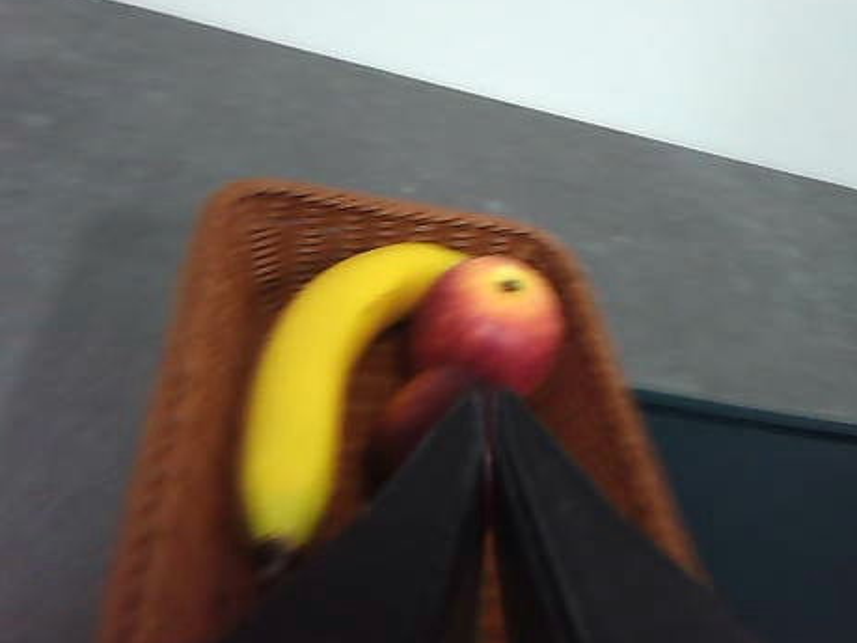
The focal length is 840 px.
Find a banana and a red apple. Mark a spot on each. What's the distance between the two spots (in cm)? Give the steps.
Banana: pixel (373, 287), depth: about 39.7 cm
Red apple: pixel (489, 323), depth: about 37.2 cm
Gap across the image: about 5.6 cm
Depth gap = 39.7 - 37.2 = 2.5 cm
Distance = sqrt(gap across the image^2 + depth gap^2) = sqrt(5.6^2 + 2.5^2) = 6.1 cm
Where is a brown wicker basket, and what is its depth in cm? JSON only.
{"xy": [183, 586], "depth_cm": 26.1}
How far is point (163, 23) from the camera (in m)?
0.690
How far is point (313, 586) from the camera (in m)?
0.075
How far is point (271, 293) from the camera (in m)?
0.426
